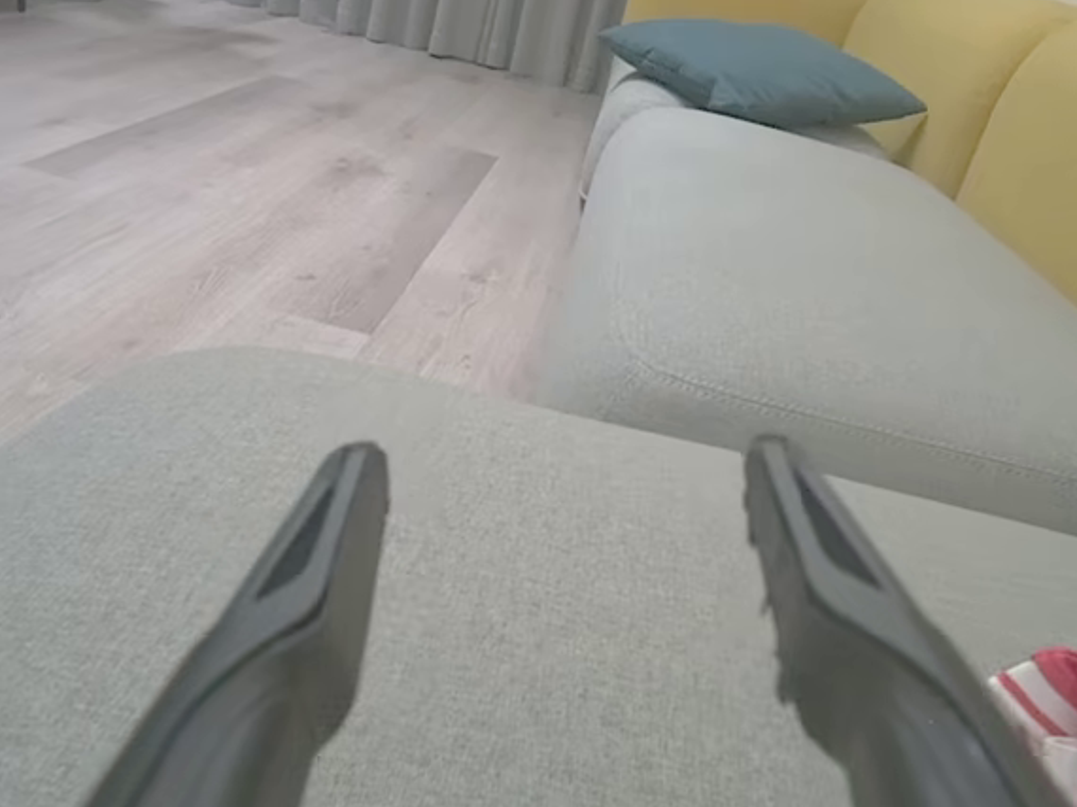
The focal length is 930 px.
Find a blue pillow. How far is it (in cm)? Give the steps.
Pixel: (756, 70)
Opposite edges: (601, 37), (924, 108)
Apparent span = √((924 − 601)² + (108 − 37)²) = 331 px
Physical span ≈ 65.0 cm
Depth = focal length × physical span / apparent span = 930 × 65.0 / 331 = 182.6 cm
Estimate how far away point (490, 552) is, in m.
0.351
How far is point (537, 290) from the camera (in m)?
1.635
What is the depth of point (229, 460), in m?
0.379
